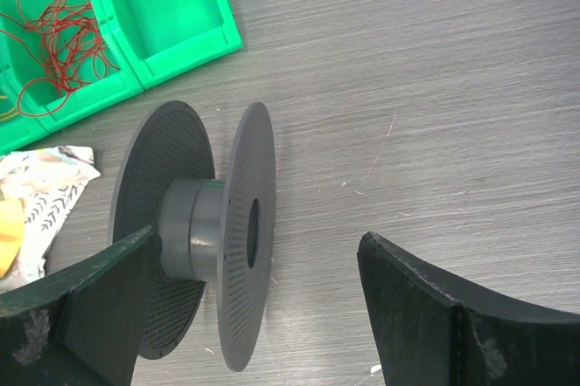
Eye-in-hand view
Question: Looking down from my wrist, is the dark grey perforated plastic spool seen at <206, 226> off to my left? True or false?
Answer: True

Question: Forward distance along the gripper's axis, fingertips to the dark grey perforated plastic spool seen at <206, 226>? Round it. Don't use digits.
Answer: Seven centimetres

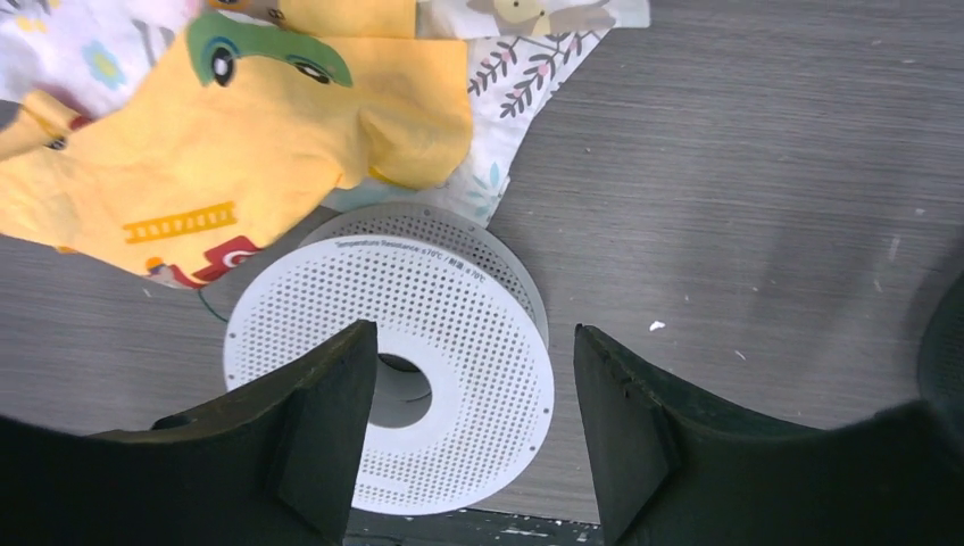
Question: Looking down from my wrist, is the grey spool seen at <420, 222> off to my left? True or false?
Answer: True

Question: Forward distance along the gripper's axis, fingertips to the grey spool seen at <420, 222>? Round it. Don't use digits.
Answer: Fifteen centimetres

